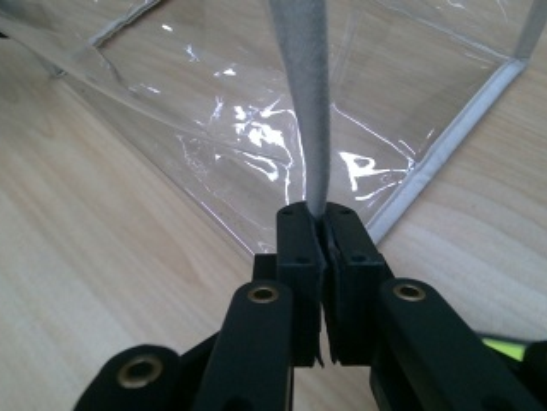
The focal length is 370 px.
Taking depth into account, the point at <211, 170> and the point at <281, 297> are 15.1 centimetres apart.
The additional distance from the camera to the point at <371, 83>, beyond the point at <50, 379>, is 6.0 centimetres.
Comparing the point at <211, 170> and the point at <281, 297>, the more distant object is the point at <211, 170>.
The segment joining the point at <371, 83> and the point at <534, 160> has a length of 10.0 centimetres.
The z-distance from the camera to the point at <534, 160> is 19.3 centimetres.
Out of the point at <299, 353> and the point at <79, 302>, the one further from the camera is the point at <79, 302>.
Going straight from the point at <299, 353> to the point at <79, 302> covers 14.9 centimetres.
